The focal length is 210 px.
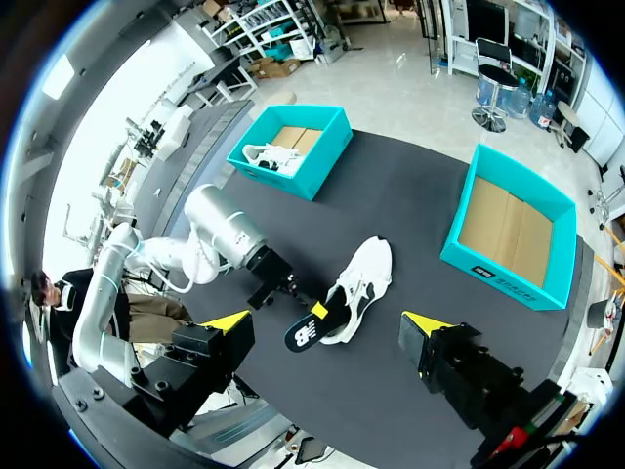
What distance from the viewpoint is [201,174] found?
3.554 feet

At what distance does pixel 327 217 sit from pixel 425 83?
2.27m

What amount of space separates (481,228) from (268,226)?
0.67 m

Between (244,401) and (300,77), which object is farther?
(300,77)

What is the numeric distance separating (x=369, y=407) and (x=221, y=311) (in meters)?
0.60

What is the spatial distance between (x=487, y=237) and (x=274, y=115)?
91.0cm

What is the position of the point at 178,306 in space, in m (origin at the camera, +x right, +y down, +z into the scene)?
(-1.205, 0.530, 1.268)

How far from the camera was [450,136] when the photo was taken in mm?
1375

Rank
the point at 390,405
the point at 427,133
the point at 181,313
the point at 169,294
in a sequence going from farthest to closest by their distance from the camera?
the point at 169,294 > the point at 427,133 > the point at 181,313 > the point at 390,405

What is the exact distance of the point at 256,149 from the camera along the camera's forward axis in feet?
2.28

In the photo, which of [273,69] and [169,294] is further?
[273,69]

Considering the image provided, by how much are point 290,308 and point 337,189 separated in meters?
0.39

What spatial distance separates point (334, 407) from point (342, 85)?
2.85 metres

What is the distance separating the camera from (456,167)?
51.9cm

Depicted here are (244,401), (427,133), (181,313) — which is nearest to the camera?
(244,401)

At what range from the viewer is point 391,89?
5.694 ft

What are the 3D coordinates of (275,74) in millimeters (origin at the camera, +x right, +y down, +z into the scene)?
(-882, -2803, 2553)

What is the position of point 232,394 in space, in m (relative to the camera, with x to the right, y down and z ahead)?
(-0.629, 1.016, 0.965)

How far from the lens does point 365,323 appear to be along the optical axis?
492mm

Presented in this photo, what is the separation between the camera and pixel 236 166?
0.70 meters

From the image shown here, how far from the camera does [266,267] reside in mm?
395

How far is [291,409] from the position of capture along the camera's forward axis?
1.544 feet

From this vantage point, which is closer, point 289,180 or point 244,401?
point 289,180
